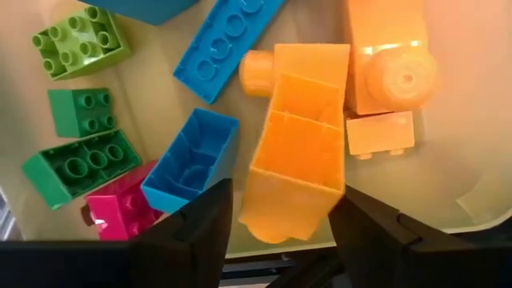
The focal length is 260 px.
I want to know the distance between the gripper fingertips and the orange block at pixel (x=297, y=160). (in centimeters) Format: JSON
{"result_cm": 1.7}
